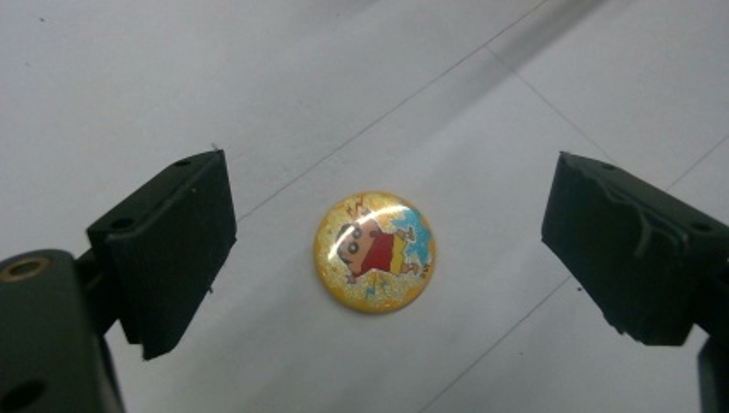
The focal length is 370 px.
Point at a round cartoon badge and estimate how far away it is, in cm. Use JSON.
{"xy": [373, 241], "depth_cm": 13.6}
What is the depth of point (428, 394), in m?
0.124
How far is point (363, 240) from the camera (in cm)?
13.7
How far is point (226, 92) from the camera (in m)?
0.165
